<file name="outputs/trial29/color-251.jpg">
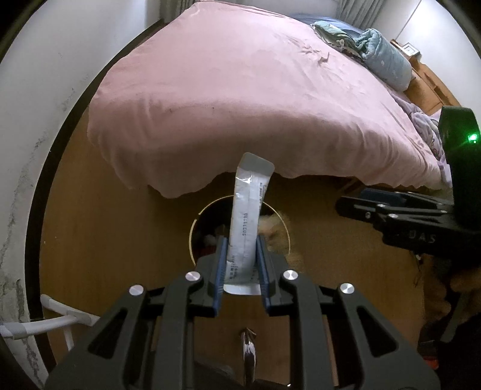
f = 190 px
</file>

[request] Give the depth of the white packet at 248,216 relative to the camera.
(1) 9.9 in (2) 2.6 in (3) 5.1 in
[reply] (3)
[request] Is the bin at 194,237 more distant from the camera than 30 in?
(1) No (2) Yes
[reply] (1)
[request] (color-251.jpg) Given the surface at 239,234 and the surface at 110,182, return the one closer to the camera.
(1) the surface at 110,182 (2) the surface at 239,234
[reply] (2)
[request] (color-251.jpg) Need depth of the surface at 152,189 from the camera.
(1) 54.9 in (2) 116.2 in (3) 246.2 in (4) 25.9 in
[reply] (4)
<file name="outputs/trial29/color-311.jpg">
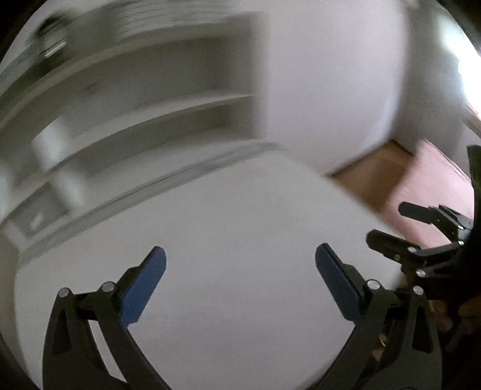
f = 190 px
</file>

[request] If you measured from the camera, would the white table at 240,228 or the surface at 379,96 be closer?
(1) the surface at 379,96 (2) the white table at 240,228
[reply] (2)
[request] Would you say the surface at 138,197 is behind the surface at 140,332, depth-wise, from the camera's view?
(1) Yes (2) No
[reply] (1)
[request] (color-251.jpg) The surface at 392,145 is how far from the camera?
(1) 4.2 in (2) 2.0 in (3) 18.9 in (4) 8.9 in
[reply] (3)
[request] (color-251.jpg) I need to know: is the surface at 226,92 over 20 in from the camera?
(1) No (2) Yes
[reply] (1)
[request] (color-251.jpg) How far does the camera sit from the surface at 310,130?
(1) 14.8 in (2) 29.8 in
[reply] (1)
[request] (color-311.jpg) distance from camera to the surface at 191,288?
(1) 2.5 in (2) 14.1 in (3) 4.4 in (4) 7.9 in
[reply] (4)
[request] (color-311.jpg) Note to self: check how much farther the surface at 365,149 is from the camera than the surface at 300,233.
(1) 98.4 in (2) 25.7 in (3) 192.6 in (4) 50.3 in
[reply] (4)
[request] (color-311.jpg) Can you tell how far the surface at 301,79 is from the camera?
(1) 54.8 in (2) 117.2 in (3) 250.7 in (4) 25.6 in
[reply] (4)
